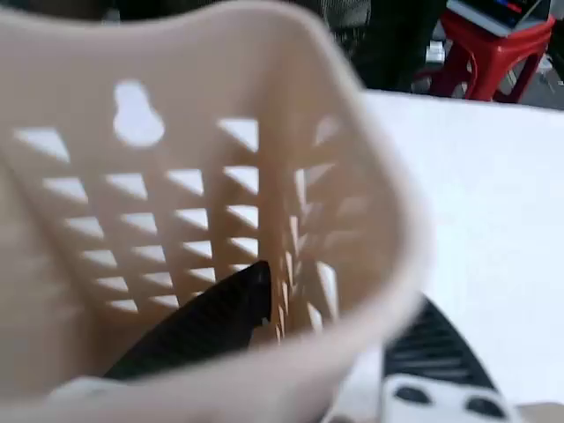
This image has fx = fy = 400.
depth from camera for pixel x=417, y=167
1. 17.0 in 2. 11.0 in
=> 2. 11.0 in
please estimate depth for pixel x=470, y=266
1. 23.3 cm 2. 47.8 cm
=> 1. 23.3 cm
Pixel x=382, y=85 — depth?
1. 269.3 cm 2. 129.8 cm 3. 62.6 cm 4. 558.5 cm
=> 3. 62.6 cm
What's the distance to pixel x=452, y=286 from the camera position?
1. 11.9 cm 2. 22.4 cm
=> 2. 22.4 cm
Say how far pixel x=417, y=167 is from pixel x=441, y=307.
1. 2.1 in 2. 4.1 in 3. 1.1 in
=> 2. 4.1 in
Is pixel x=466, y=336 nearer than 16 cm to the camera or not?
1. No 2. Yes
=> 1. No
